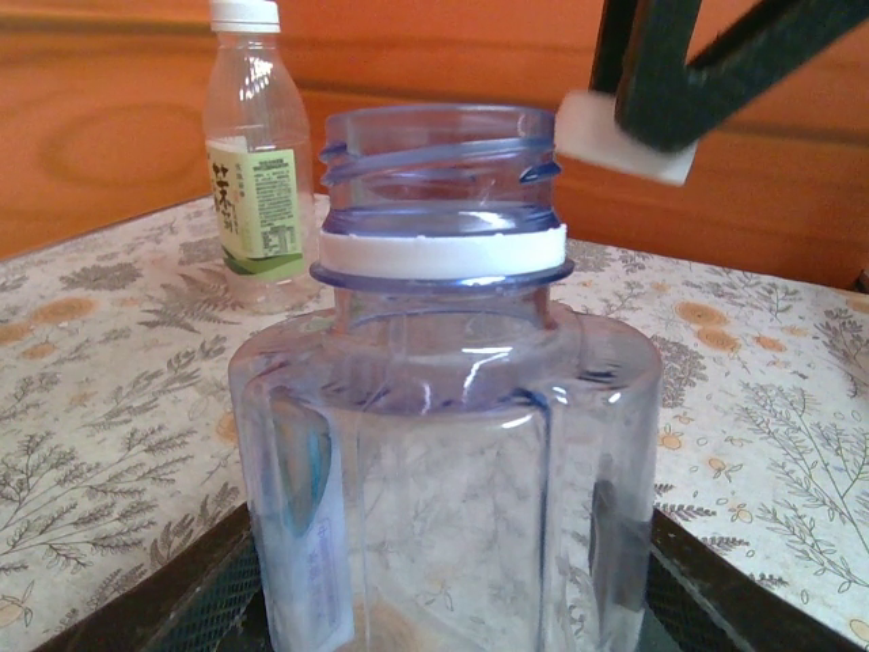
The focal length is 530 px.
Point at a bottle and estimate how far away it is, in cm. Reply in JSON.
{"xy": [254, 121], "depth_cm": 33.5}
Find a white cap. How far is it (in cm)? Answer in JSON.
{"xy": [254, 23], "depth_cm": 31.2}
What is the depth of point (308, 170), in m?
0.370
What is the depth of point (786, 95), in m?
0.481
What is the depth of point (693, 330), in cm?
40.2
